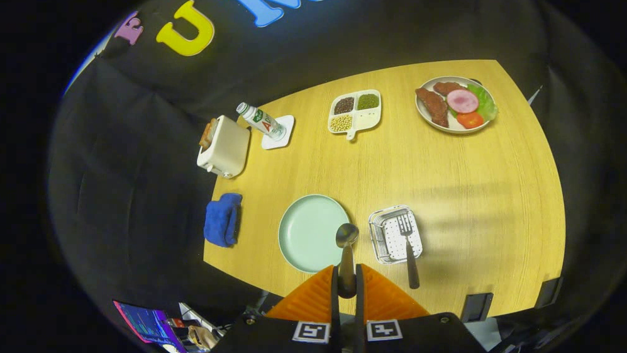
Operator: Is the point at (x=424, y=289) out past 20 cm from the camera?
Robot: yep
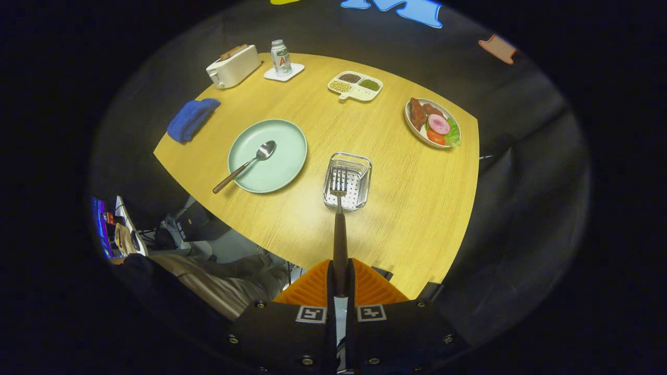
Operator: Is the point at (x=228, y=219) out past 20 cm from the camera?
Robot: yep
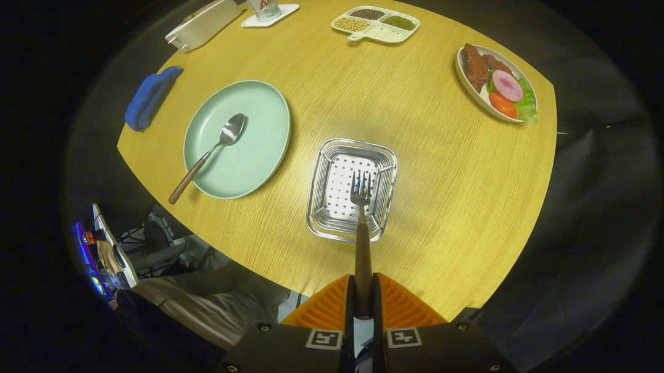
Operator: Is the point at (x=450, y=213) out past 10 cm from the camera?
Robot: yep
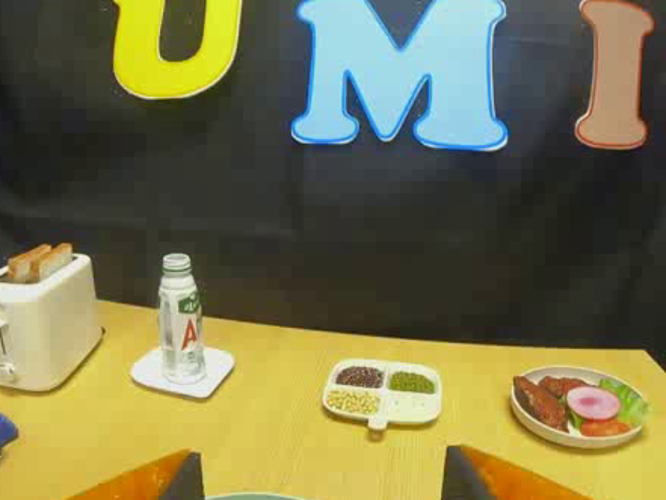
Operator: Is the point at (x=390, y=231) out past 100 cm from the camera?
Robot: nope
